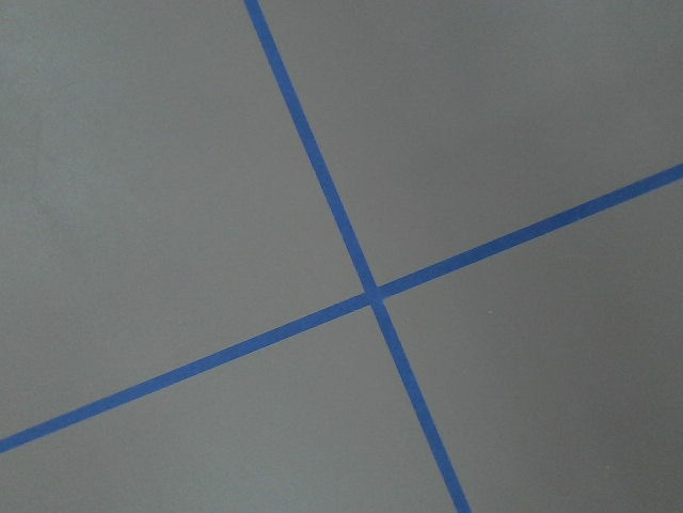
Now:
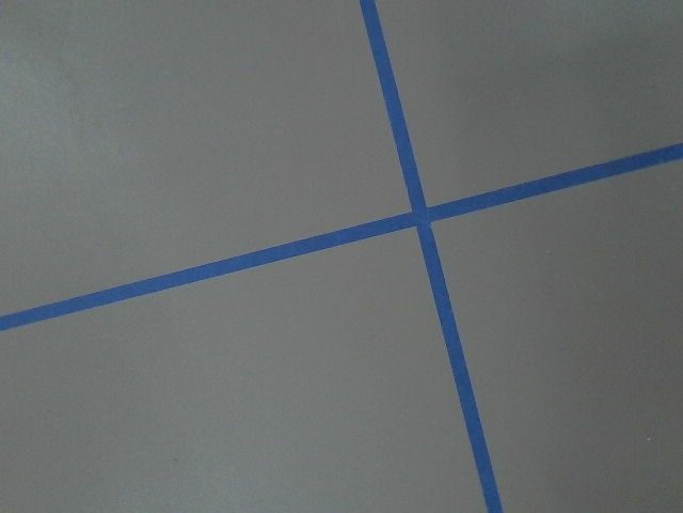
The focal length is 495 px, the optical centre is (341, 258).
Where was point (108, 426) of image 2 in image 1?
out of view
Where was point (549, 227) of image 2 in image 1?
[487, 289]
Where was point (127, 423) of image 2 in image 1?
out of view
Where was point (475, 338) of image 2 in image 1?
[437, 397]
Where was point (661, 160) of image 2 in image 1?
[577, 217]
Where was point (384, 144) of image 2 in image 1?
[331, 236]
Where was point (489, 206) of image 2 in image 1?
[432, 278]
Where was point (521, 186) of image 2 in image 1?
[457, 257]
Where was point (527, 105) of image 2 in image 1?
[452, 184]
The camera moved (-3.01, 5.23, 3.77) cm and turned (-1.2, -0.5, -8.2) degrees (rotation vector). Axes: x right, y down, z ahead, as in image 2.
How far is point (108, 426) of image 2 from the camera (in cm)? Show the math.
In image 1: out of view, so can't triangulate
Depth by eye ≈ 35.6 cm
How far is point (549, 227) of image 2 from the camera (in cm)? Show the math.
In image 1: (487, 289)
Lens distortion: small
With the camera's turn undone = (487, 289) rotated by (1.2, 0.5, 8.2) degrees = (486, 300)
Disparity in y = 300 - 227 = 73 px
Pixels from centre = 300 - 258 = 42 px
Depth = (focal length · move down - pixels from centre · move ahead) / disparity = (495 · 5.23 - 42 · 3.77) / 73 = (2588.85 - 158.34) / 73 = 2430.51 / 73 = 33.3 cm
